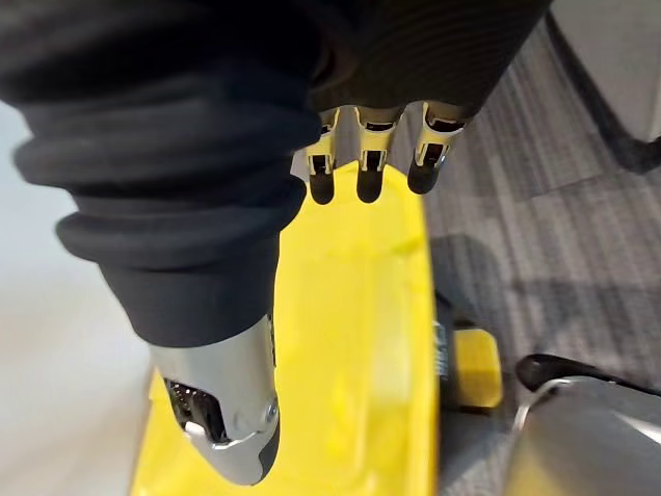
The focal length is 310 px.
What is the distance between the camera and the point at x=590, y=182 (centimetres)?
56.4 centimetres
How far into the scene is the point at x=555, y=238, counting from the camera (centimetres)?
56.3 centimetres
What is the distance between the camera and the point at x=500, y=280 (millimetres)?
588 millimetres
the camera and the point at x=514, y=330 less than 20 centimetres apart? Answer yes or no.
no
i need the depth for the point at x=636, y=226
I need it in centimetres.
50.2 centimetres
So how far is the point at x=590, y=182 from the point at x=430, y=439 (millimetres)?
593 millimetres
